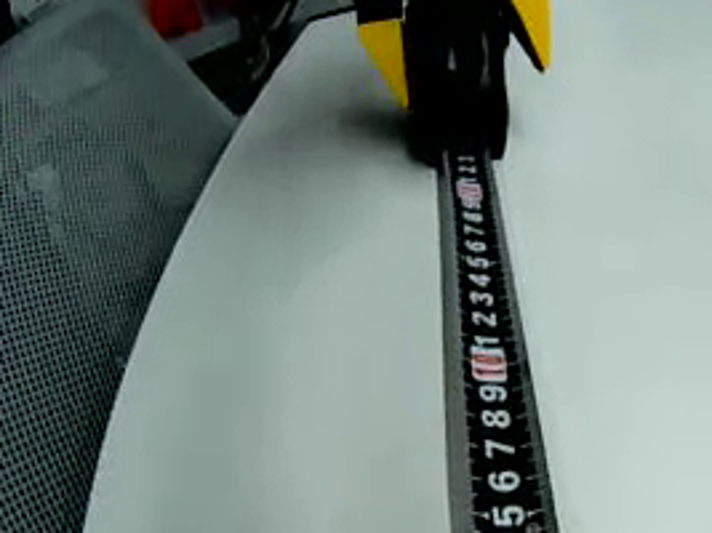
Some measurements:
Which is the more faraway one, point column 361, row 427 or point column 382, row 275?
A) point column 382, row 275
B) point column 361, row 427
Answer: A
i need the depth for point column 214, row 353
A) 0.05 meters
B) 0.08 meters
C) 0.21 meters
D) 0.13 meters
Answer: C
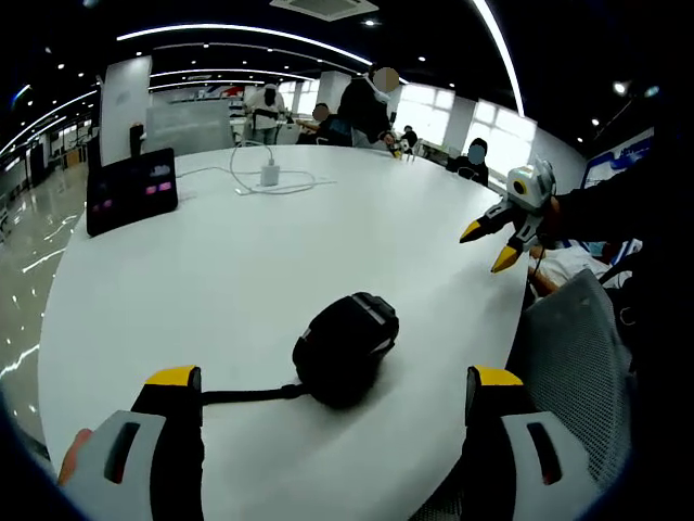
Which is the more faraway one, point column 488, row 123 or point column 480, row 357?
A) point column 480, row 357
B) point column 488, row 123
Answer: B
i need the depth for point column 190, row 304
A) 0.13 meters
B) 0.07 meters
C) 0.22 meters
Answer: C
